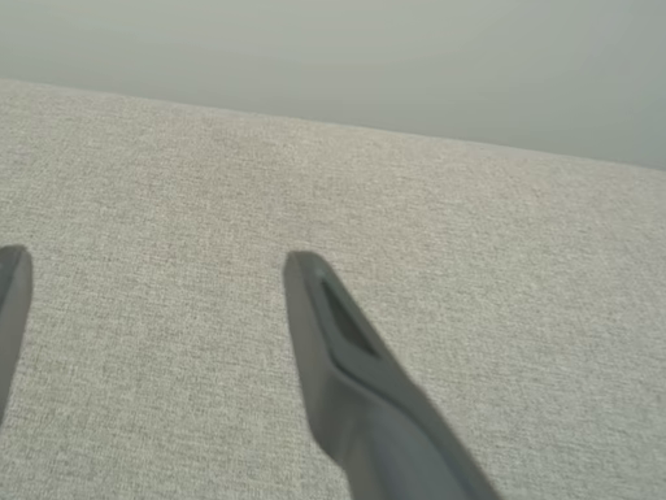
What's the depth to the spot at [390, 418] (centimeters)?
about 8.0 cm

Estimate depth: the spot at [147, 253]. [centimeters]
about 28.5 cm

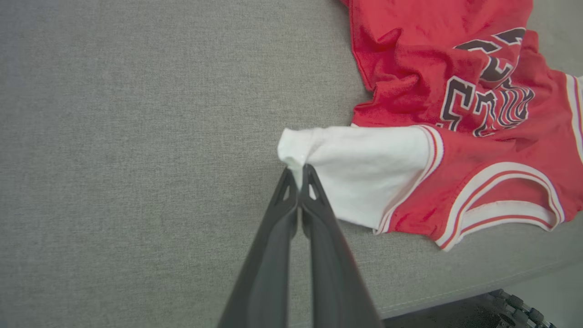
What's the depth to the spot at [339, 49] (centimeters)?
about 21.6 cm

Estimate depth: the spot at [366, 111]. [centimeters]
about 19.7 cm

